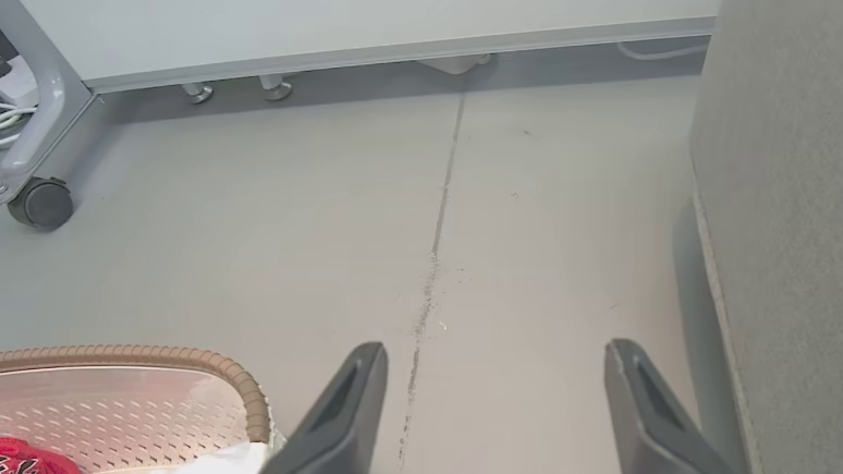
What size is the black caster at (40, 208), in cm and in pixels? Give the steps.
True size: about 6.2 cm
Opposite edges: (26, 224), (64, 182)
Apparent size = sqrt((64 - 26)^2 + (224 - 182)^2) = 57 px
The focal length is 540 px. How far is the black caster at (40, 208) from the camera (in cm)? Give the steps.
Depth = focal length * true size / apparent size = 540 * 6.2 / 57 = 58.7 cm
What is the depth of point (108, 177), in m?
0.676
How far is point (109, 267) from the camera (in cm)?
57.7
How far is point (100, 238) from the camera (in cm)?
60.8
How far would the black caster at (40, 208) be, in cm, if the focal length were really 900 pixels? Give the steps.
Depth = focal length * true size / apparent size = 900 * 6.2 / 57 = 97.9 cm
